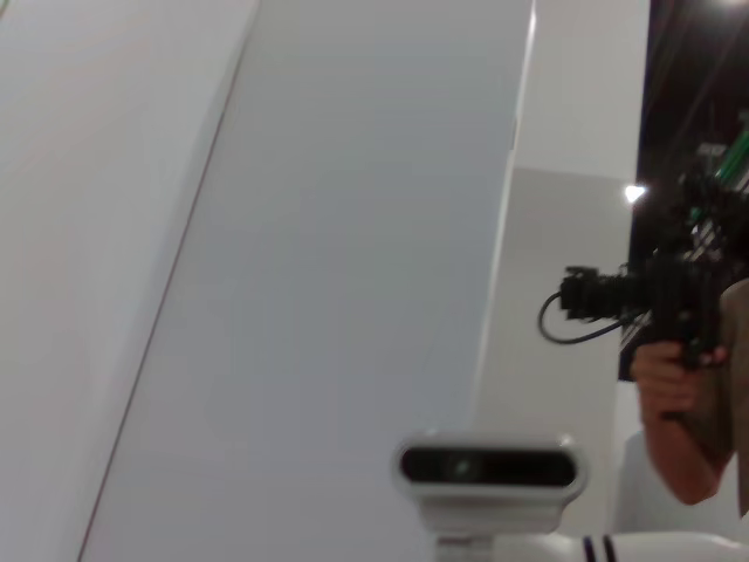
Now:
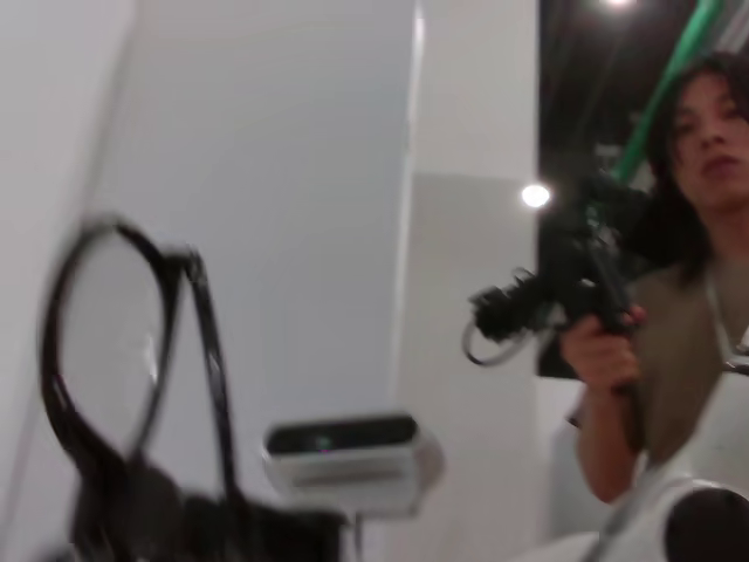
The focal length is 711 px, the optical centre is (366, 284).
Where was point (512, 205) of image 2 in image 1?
[610, 203]
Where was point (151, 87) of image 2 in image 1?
[266, 80]
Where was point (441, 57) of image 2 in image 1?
[544, 51]
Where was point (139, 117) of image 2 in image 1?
[253, 109]
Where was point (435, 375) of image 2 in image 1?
[520, 373]
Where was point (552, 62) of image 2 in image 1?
[659, 57]
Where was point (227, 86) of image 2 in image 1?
[338, 80]
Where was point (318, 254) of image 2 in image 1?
[418, 249]
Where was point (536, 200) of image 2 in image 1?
[635, 196]
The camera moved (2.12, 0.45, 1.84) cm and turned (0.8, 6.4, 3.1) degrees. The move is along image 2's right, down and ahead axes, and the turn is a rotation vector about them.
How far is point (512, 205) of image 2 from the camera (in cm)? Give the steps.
Match in image 1: (610, 203)
Lens distortion: small
Without the rotation = (610, 203) rotated by (-0.8, -6.4, -3.1) degrees = (520, 205)
Disparity in x = 520 − 512 = 8 px, too small to triangulate
Depth by eye ≈ 200.3 cm
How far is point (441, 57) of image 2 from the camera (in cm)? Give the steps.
Match in image 1: (544, 51)
Lens distortion: small
Without the rotation = (544, 51) rotated by (-0.8, -6.4, -3.1) degrees = (449, 60)
Disparity in x = 449 − 441 = 8 px, too small to triangulate
Depth by eye ≈ 215.1 cm
